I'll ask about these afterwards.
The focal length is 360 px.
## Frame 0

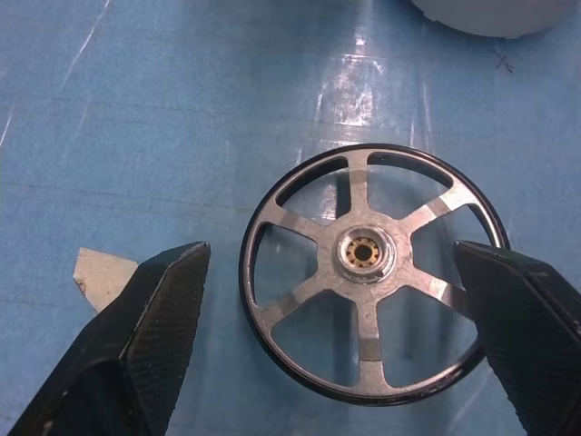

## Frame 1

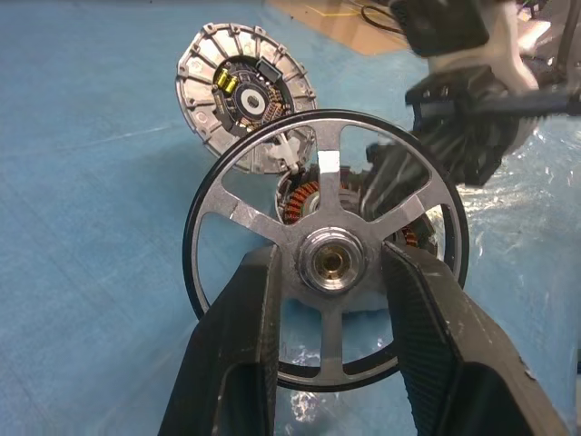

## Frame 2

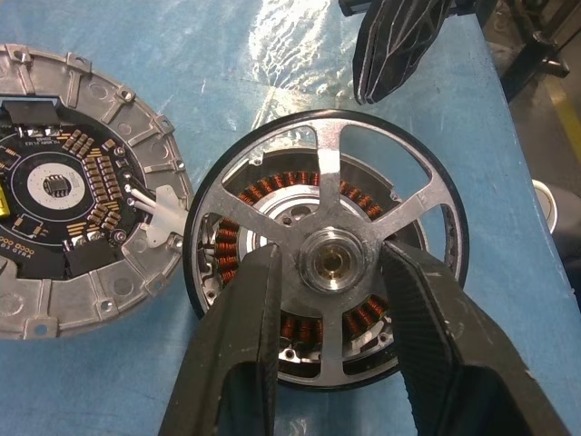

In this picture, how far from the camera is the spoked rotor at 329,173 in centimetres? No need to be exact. About 10 centimetres.
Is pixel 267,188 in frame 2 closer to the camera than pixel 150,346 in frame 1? Yes.
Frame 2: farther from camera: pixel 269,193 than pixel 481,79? No.
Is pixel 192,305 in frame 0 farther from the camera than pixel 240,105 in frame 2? No.
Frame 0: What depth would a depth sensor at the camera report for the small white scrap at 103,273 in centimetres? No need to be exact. About 14 centimetres.
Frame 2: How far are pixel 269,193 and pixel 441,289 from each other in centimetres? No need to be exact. About 6 centimetres.
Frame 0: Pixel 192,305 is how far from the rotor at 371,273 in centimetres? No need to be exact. About 5 centimetres.
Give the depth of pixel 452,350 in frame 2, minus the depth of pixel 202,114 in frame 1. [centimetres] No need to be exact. -10 centimetres.
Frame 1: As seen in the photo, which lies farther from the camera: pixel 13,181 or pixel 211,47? Pixel 13,181.
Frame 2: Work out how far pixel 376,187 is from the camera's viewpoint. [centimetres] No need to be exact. About 11 centimetres.
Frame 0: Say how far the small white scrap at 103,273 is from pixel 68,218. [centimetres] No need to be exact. About 3 centimetres.
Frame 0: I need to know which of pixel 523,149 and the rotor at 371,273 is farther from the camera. Pixel 523,149.
